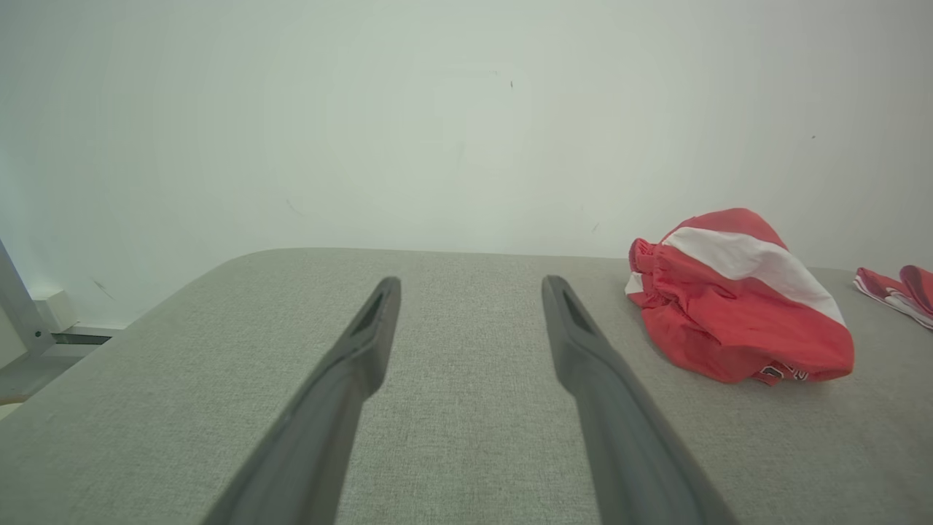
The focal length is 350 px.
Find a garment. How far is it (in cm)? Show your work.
Pixel: (737, 299)
Endpoints: (699, 215), (765, 382)
Size in the image = √((765 - 699)² + (382 - 215)²) = 180 px
Physical size ≈ 15.0 cm
Distance = focal length · physical size / size in the image = 350 · 15.0 / 180 = 29.2 cm
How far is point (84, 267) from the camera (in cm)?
72.0
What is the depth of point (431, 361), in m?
0.297
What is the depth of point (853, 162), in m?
0.627
